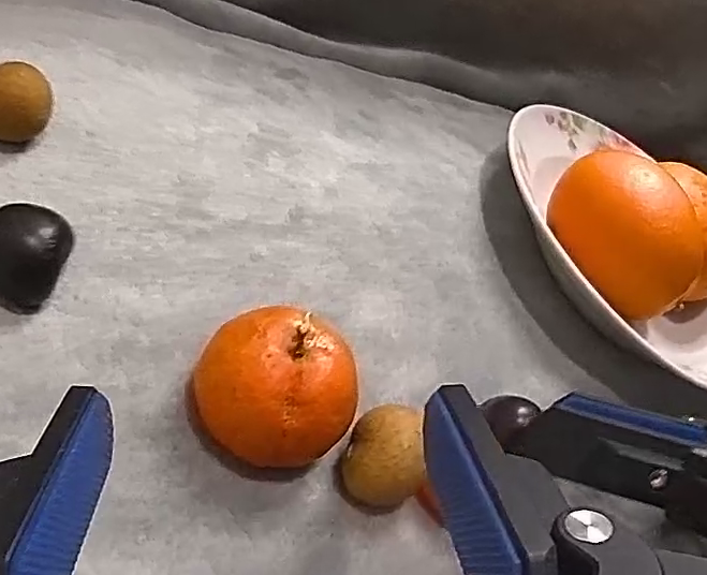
foreground pick, point <310, 547> vs point <652, 536>:
Point <310, 547>
camera-to-point <467, 129> distance:
33.3 cm
depth reading for point <705, 458>:
14.4 cm
depth reading for point <369, 172>:
26.9 cm
farther one between point <543, 143> and point <71, 62>:
Point <543, 143>
